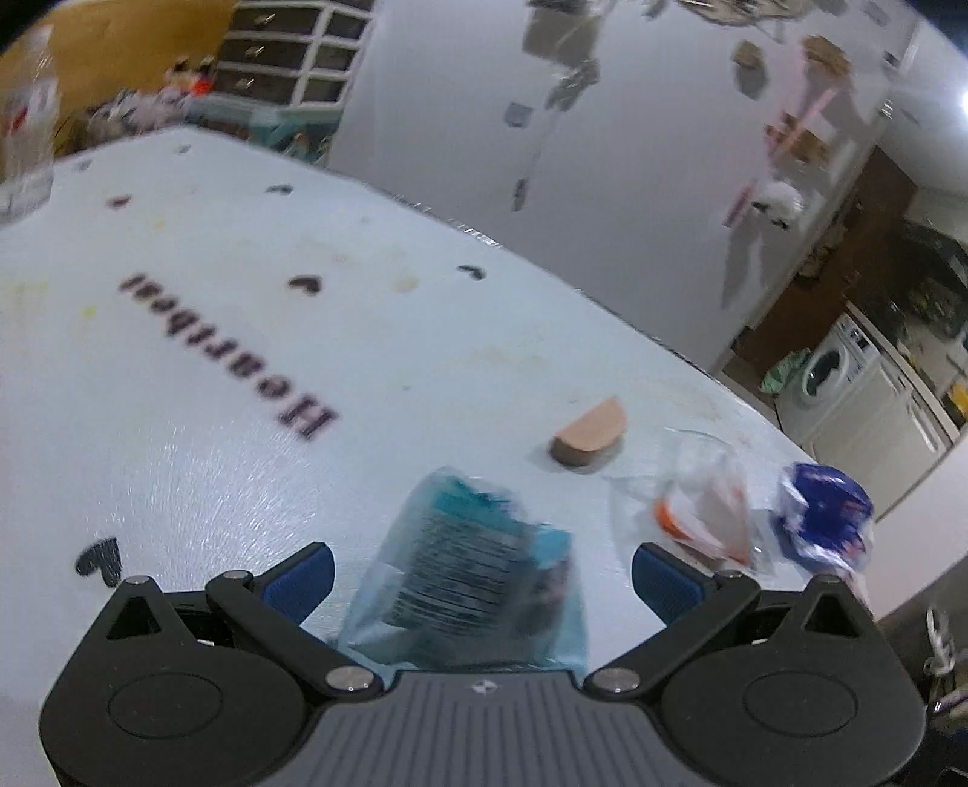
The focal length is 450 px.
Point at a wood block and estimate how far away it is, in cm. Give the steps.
Location: (590, 434)
Edges: (577, 418), (603, 454)
Apparent size = √((603 - 577)² + (454 - 418)²) = 44 px
Real size ≈ 3.0 cm
Depth = focal length · real size / apparent size = 450 · 3.0 / 44 = 30.7 cm
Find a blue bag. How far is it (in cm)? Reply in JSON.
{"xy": [826, 509], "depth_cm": 31.4}
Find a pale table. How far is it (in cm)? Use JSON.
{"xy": [242, 376], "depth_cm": 23.5}
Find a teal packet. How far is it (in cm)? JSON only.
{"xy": [466, 576], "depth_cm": 15.0}
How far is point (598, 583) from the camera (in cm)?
23.0
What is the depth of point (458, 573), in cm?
15.0
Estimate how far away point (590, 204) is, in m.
0.858
